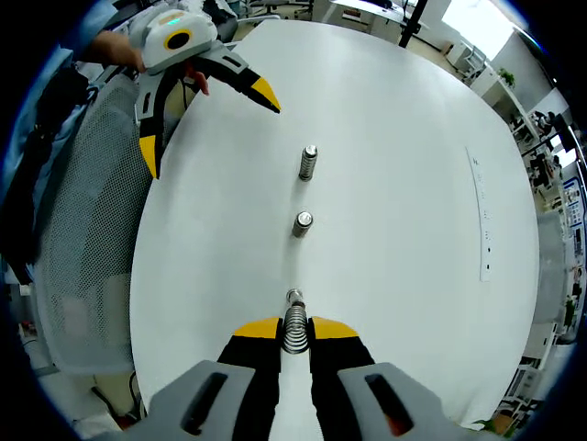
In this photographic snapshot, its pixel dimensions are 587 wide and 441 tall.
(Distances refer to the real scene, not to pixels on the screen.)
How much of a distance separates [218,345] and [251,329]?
0.505 feet

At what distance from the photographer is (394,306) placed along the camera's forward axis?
0.211 m

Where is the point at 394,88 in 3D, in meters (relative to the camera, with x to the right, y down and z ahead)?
(0.210, -0.299, 0.297)

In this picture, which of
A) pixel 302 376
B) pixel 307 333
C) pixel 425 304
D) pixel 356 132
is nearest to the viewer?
pixel 307 333

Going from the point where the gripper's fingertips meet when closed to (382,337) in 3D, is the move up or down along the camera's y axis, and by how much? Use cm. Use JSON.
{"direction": "down", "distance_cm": 7.9}

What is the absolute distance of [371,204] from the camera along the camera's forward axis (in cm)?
23.6

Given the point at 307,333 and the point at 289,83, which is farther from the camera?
the point at 289,83

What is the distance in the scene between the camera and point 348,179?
240 mm

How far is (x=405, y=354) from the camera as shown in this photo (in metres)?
0.197

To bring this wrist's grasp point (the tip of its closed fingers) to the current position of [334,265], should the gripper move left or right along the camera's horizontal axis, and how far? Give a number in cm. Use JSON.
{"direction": "right", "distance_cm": 3.9}

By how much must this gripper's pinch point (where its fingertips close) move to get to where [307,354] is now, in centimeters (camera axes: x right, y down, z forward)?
(0.9, 8.7, 6.8)

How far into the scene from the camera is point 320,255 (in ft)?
0.717

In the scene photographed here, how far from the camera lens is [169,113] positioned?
0.233m

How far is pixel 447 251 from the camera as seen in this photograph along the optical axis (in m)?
0.231

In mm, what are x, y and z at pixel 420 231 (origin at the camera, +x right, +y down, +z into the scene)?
(174, 6, 233)

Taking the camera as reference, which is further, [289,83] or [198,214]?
[289,83]

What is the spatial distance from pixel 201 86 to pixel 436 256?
42.2cm

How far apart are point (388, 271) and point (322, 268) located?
0.086 metres

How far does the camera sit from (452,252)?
0.231 metres

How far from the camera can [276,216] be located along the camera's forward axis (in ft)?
0.735

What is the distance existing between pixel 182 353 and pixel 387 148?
0.413m

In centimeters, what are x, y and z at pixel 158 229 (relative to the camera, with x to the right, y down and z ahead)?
(-18.4, 0.2, 21.0)

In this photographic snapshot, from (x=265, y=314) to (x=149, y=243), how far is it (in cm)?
18.1

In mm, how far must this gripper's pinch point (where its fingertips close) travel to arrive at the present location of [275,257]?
98

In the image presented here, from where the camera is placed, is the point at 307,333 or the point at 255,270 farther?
the point at 255,270

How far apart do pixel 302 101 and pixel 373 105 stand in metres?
0.130

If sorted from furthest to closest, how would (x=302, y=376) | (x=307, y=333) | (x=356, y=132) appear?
(x=356, y=132)
(x=302, y=376)
(x=307, y=333)
